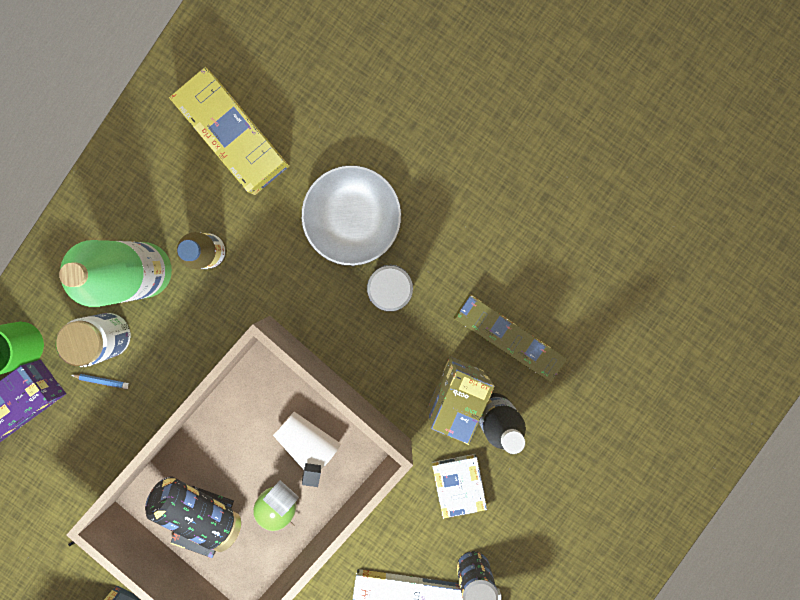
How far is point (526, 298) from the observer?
139.7 centimetres

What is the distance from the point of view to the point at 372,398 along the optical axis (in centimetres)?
140.4

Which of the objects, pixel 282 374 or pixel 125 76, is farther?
pixel 125 76

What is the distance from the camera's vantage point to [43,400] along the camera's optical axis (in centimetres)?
132.5

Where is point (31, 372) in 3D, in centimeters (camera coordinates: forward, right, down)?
(134.0, -56.2, 11.1)

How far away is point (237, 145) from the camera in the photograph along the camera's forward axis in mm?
1314

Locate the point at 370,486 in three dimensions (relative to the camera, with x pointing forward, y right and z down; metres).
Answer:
(1.327, -0.045, 0.282)

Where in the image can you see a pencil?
[102, 381]

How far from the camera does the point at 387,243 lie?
1.36 metres

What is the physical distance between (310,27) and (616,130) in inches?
19.92

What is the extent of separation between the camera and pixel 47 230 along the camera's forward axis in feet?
4.55

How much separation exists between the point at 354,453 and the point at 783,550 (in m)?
1.34

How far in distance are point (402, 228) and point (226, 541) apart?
0.55 metres

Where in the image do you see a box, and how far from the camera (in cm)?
(229,131), 131.3 cm

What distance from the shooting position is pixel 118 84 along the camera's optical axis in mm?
2119

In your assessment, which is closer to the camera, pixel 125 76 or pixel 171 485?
pixel 171 485

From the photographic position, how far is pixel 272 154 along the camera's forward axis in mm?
1315

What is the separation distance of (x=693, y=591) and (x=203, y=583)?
1.34 m
